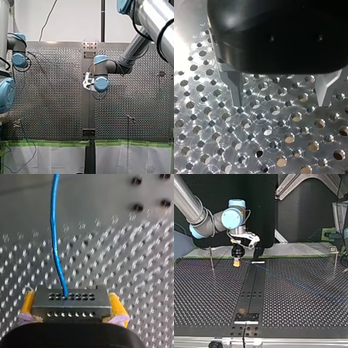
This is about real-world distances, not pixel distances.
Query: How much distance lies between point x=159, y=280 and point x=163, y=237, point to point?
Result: Approximately 6.1 centimeters
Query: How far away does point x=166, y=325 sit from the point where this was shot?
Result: Approximately 34.1 centimeters
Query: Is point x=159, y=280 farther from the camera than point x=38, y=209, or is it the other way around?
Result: Point x=159, y=280
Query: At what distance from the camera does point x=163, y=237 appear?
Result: Approximately 27.5 centimeters
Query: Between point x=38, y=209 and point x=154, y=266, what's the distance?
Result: Approximately 16.4 centimeters
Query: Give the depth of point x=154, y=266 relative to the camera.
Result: Approximately 29.3 centimeters
